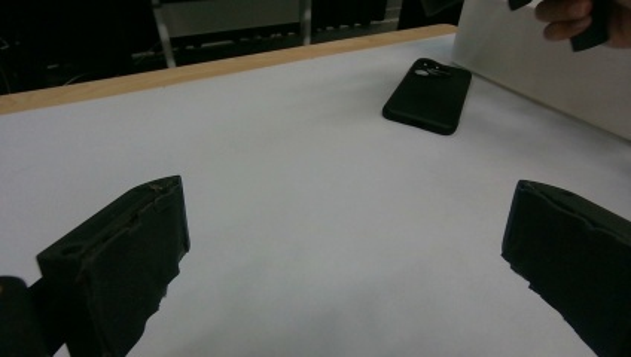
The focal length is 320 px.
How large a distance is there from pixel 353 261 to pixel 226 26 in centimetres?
167.0

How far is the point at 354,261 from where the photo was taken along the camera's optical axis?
0.205 metres

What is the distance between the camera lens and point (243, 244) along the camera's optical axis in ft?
0.687

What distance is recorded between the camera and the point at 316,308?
0.592 ft

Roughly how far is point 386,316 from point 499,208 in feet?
0.439

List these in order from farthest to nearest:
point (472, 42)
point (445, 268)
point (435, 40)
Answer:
point (435, 40) → point (472, 42) → point (445, 268)

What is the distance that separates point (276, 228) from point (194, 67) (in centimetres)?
33.2

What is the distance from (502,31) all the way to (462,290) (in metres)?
0.336

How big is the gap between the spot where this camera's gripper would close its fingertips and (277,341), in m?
0.098

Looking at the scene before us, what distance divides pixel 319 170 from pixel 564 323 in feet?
0.612

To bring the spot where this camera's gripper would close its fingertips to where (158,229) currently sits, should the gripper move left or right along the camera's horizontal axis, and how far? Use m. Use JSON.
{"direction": "left", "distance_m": 0.046}

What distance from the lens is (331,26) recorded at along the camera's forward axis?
2261mm

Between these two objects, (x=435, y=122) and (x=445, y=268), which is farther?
(x=435, y=122)

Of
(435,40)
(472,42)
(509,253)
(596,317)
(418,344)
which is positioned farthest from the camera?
(435,40)

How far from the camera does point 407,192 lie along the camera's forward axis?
0.255 metres

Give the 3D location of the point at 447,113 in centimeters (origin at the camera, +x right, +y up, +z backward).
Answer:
(13.8, 6.7, -33.4)

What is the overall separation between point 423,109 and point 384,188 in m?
0.126

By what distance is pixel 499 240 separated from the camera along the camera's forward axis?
0.224 meters

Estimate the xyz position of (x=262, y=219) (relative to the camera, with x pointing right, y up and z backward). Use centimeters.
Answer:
(-3.6, -2.9, -22.6)

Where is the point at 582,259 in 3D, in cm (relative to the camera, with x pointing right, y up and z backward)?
(5.6, -1.7, -6.7)

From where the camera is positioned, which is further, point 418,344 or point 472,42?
point 472,42

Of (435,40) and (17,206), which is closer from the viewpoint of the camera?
(17,206)

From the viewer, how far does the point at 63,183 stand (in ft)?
0.789

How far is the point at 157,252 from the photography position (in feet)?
0.238

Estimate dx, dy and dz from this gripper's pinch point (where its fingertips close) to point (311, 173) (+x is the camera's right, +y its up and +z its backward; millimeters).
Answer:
(-13, 11, -153)

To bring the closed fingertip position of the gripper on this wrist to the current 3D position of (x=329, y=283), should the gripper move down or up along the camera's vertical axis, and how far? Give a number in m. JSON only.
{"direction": "down", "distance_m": 0.056}

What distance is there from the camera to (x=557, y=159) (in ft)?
0.982
